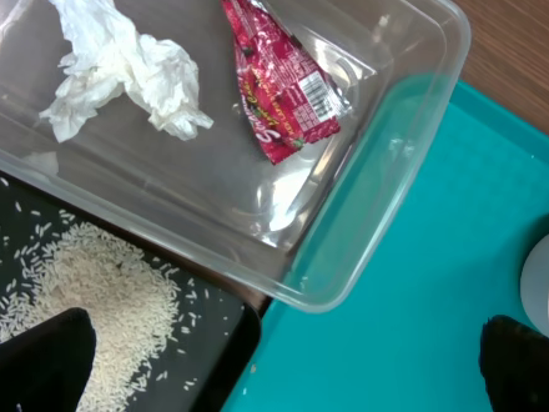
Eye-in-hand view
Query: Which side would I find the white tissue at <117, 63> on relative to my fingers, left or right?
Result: left
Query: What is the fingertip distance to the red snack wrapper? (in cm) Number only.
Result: 21.0
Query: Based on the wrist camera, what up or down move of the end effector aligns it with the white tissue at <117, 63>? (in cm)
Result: up 3.4
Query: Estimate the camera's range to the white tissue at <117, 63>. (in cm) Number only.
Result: 23.8
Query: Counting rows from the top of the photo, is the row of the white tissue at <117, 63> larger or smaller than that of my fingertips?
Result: smaller
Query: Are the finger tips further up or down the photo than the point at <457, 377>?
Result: up
